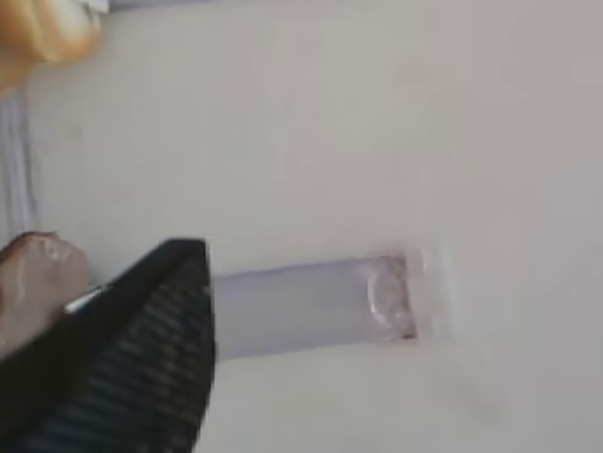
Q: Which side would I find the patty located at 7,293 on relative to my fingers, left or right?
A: Left
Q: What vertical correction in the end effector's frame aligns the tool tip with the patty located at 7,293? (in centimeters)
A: Down: 8.5cm
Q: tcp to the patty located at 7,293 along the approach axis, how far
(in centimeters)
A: 13.2cm
